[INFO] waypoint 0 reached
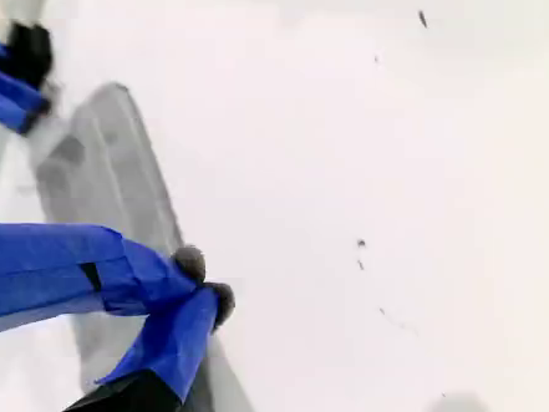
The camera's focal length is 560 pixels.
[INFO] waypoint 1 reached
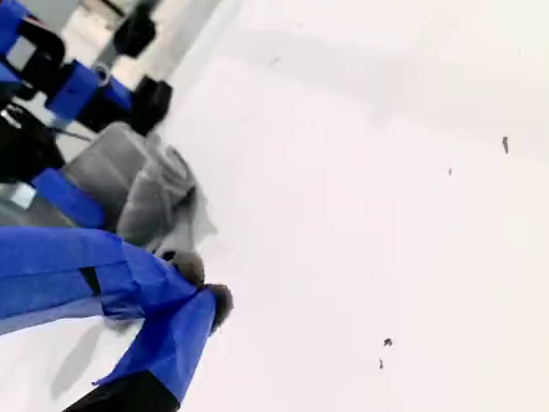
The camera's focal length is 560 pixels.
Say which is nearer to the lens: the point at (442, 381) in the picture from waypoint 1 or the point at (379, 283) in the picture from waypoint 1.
The point at (442, 381) in the picture from waypoint 1 is closest.
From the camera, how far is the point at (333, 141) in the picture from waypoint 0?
Somewhere near 9.1 inches.
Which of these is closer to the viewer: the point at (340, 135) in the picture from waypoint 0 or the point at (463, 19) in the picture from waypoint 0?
Going with the point at (463, 19) in the picture from waypoint 0.
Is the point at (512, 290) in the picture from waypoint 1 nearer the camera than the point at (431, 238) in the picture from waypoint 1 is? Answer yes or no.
Yes.
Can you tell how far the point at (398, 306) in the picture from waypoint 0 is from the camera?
The camera is 7.7 inches from the point at (398, 306) in the picture from waypoint 0.
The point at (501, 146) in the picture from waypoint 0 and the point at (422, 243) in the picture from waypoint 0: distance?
Roughly 1.6 inches.
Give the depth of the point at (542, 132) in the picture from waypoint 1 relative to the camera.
The depth is 7.4 inches.
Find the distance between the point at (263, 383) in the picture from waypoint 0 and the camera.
Approximately 9.1 inches.
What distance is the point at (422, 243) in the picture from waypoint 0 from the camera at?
Roughly 7.7 inches from the viewpoint.
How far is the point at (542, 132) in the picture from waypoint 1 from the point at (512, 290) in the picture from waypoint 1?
About 2.1 inches.
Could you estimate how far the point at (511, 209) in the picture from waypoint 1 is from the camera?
I'd estimate 7.2 inches.
